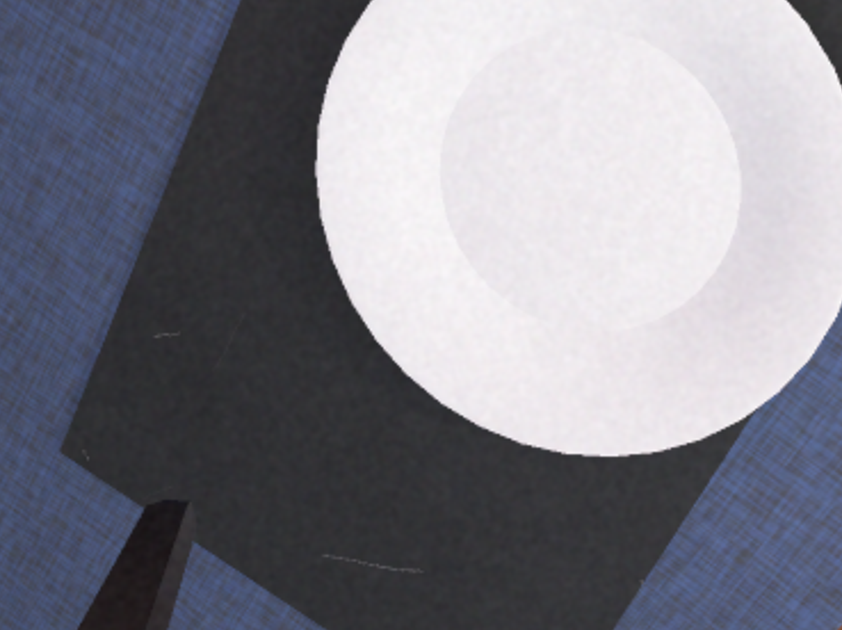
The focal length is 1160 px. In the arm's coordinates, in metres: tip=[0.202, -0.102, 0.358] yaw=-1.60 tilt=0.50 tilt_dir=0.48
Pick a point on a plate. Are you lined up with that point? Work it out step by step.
Plate: at (589, 181)
Spot straight below the gripper: (814, 108)
Gap right in the image ≈ -0.085 m
Gap up in the image ≈ -0.036 m
Image right, in the arm's axes = (cos(yaw), sin(yaw)) = (cos(-1.60), sin(-1.60)) = (-0.029, -1.000)
Image up, in the arm's axes = (-sin(yaw), cos(yaw)) = (1.000, -0.029)
Move = gap right * image right + gap up * image up = -0.085 * (-0.029, -1.000) + (-0.036) * (1.000, -0.029) = (-0.034, 0.086) m
Goal = tip + move = (0.202, -0.102) + (-0.034, 0.086) = (0.168, -0.016) m
Length of the move = sqrt((-0.034)^2 + 0.086^2) = 0.092 m
Lined up (within 0.02 m)? 0.092 >= 0.02, so no
